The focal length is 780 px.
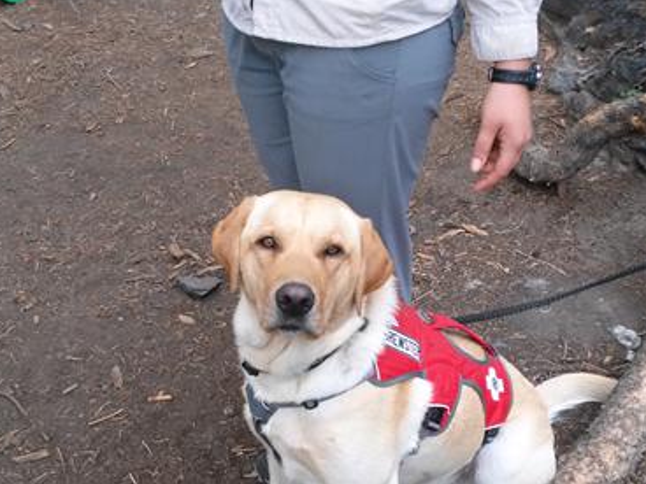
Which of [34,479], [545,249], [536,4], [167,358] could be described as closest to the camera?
[536,4]

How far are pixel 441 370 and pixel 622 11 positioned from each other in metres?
3.95

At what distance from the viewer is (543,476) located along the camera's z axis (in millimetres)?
2626

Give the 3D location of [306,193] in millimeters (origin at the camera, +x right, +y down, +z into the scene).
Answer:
(-46, -131, 2144)

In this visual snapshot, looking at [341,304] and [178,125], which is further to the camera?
[178,125]

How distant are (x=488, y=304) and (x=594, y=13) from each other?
8.98 ft

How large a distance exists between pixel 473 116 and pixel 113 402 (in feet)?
10.5

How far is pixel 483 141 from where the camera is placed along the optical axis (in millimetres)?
2077

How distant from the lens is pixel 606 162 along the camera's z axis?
479 centimetres

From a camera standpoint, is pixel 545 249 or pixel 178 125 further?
pixel 178 125

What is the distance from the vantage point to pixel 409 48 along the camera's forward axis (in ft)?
6.58

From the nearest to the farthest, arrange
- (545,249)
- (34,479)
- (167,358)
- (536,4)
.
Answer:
1. (536,4)
2. (34,479)
3. (167,358)
4. (545,249)

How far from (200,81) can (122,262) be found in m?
2.21

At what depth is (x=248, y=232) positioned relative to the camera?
211 cm

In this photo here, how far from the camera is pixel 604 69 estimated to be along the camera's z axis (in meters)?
5.09

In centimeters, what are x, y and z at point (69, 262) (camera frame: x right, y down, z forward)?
(-139, 11, 425)

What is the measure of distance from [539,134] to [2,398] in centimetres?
359

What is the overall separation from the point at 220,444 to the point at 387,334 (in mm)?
1249

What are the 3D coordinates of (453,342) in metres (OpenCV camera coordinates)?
(0.45, 0.35, 2.65)

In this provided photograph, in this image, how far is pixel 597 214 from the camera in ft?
14.7

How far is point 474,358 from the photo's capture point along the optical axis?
2584 millimetres

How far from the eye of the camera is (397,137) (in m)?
2.16
